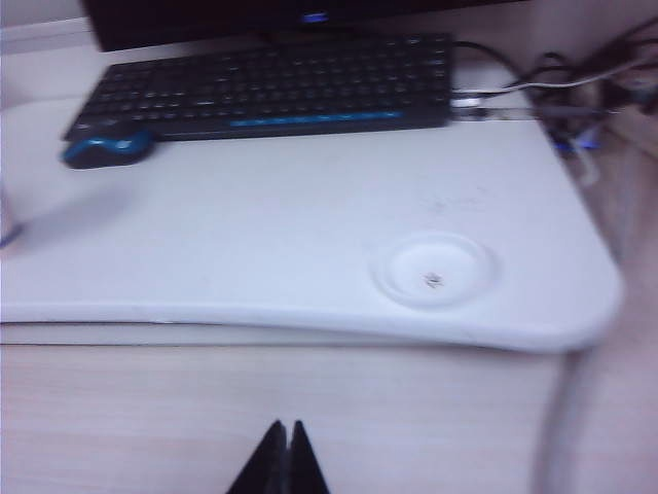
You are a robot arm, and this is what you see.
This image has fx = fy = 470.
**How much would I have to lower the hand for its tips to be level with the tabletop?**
11.3 cm.

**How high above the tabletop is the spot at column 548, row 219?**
0.0 cm.

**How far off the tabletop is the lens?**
19.9 cm.

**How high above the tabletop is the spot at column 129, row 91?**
3.5 cm.

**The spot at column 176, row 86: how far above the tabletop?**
3.7 cm.

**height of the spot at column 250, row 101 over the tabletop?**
2.6 cm.

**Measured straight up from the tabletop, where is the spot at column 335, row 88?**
3.0 cm.

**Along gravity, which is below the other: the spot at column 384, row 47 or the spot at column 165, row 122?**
The spot at column 165, row 122.

